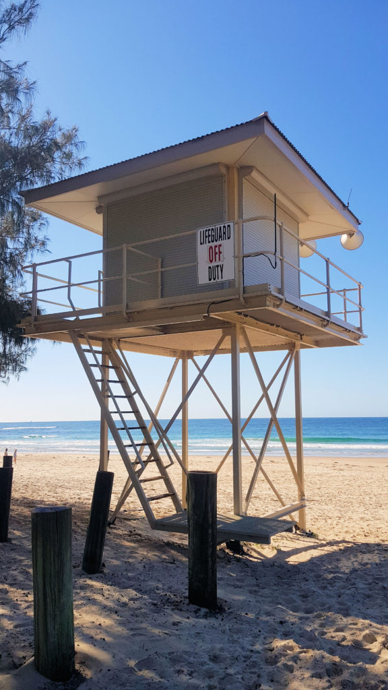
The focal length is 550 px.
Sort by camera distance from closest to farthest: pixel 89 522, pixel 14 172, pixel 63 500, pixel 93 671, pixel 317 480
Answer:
pixel 93 671 < pixel 89 522 < pixel 14 172 < pixel 63 500 < pixel 317 480

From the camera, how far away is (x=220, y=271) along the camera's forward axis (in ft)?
27.8

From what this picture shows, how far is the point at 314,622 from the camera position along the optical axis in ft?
19.5

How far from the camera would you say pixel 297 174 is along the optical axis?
9.95 metres

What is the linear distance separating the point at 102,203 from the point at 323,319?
4.92 metres

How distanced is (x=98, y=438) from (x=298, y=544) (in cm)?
6147

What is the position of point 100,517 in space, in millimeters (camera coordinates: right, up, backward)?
(-1214, -2240, -7184)

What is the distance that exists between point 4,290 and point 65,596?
27.8 ft

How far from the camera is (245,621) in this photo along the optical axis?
5.75m

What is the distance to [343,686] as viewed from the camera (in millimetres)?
4430

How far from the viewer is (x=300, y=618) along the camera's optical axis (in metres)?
6.06

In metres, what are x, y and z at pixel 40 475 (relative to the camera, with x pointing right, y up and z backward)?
(-6.31, -5.35, -22.64)

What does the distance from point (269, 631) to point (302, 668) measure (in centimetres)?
84

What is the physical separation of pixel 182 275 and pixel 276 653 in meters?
6.37

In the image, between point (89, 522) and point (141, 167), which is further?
point (141, 167)

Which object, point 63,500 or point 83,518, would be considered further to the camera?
point 63,500

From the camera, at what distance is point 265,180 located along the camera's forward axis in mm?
10062

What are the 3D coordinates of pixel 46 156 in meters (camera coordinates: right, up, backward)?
(-3.13, 3.98, -11.67)

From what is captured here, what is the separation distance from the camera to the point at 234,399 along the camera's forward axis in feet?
30.6

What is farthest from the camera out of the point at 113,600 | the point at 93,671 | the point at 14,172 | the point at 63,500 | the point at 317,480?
the point at 317,480

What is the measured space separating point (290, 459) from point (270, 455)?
2729 cm

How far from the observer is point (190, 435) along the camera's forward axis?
7162cm

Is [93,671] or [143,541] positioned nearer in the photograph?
[93,671]
